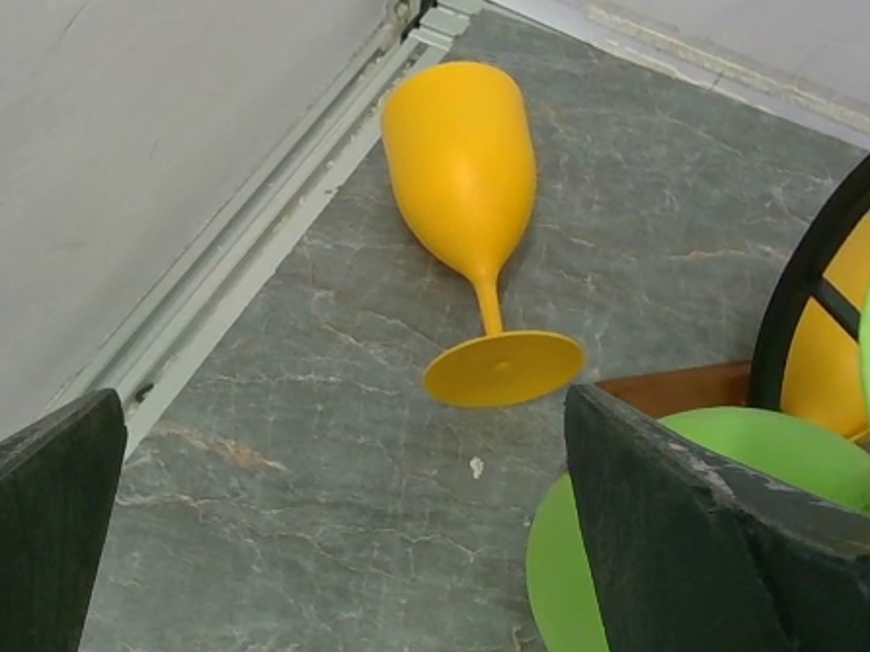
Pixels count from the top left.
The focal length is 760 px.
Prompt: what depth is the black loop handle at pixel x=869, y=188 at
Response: 254 millimetres

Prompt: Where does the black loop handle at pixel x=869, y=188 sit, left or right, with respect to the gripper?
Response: right

